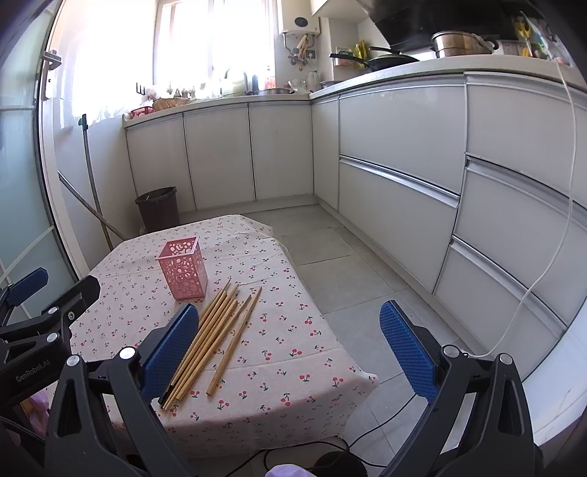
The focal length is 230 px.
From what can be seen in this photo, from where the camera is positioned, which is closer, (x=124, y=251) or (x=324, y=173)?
(x=124, y=251)

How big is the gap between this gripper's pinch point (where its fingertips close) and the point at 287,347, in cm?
21.8

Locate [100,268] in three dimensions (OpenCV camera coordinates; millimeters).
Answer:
(-582, 79, 513)

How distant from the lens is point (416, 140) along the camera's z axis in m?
0.556

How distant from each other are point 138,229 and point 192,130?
69.4 cm

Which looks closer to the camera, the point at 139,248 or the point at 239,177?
the point at 139,248

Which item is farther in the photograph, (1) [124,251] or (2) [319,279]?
(2) [319,279]

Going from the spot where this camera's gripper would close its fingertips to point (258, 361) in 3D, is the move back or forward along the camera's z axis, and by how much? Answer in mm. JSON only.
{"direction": "forward", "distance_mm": 161}

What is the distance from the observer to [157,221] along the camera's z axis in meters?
1.083

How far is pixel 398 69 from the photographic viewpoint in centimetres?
48.7

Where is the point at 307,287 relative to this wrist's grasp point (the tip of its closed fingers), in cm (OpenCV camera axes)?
(6.6, 13.0, 70.5)

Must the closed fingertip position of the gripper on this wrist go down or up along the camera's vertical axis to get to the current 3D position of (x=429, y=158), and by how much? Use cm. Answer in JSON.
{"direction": "up", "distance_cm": 27.8}

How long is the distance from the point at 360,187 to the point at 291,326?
0.779 meters

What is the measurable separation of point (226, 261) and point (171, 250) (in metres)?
0.145

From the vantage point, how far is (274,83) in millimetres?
1571

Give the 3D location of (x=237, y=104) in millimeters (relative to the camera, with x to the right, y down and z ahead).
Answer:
(-314, -832, 1155)

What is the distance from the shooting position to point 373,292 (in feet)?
2.546

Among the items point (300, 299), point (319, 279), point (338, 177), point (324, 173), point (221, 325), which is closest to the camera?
point (221, 325)

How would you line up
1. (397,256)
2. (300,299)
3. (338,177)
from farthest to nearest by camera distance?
(338,177) > (397,256) > (300,299)

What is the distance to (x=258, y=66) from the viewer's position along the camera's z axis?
1.501 metres

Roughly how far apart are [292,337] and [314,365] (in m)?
0.061

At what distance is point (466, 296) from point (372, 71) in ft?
3.582

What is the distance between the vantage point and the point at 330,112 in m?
1.059

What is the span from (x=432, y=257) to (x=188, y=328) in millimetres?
698

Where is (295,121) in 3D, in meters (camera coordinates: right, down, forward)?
(0.039, -0.768, 1.293)

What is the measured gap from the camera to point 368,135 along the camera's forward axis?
2.620ft

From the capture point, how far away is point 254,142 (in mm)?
1294
